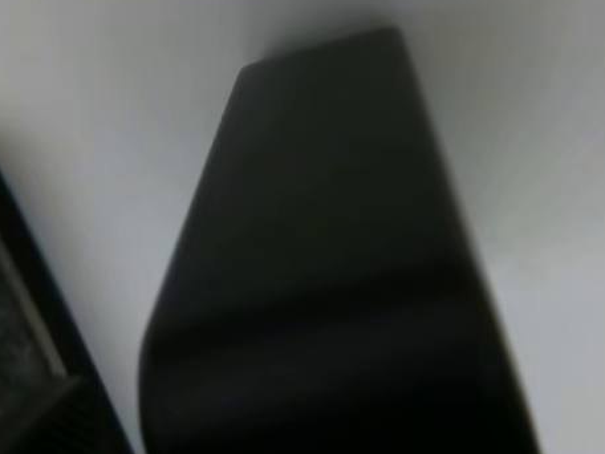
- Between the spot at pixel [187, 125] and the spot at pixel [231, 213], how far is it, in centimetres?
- 8.0 cm
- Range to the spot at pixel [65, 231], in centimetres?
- 18.9 cm
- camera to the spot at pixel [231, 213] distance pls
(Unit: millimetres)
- 99 mm
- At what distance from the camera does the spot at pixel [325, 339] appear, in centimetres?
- 7.9 cm
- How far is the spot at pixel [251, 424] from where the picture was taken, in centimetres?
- 8.1 cm
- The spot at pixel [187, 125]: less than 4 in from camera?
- no
